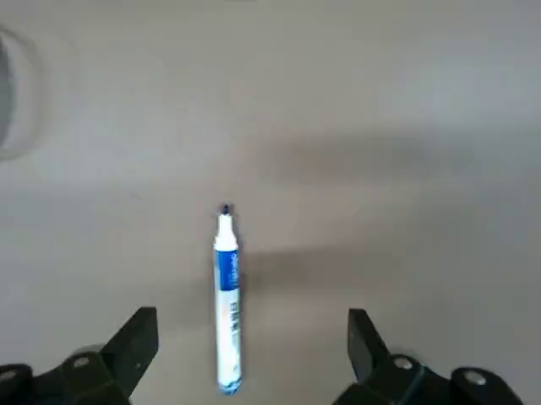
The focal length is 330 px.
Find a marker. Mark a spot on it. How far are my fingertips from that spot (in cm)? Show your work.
Where the fingertips would meet: at (254, 313), depth: about 15.6 cm
Marker: at (227, 312), depth: about 23.5 cm
Forward = object depth - fingertip depth = 23.5 - 15.6 = 7.9 cm
Right of the fingertips: about -2.3 cm
Down from the fingertips: about 2.5 cm
Straight-line distance = sqrt(forward^2 + right^2 + down^2) = sqrt(7.9^2 + (-2.3)^2 + 2.5^2) = 8.6 cm
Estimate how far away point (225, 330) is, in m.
0.24
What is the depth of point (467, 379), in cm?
8.8
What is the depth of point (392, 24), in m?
0.22
